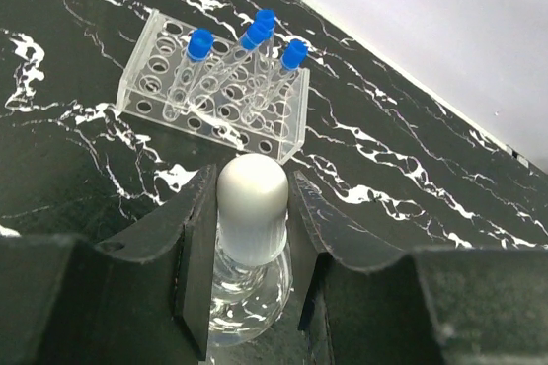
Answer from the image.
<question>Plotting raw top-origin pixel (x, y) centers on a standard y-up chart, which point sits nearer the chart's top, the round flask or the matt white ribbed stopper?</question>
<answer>the round flask</answer>
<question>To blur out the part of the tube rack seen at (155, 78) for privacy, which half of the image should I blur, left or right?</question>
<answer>left</answer>
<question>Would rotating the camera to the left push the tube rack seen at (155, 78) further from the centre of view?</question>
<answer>no</answer>
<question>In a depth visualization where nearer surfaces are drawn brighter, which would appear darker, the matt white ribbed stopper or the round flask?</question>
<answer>the round flask</answer>
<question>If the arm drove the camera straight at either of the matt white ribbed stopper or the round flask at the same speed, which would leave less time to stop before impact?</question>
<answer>the matt white ribbed stopper</answer>
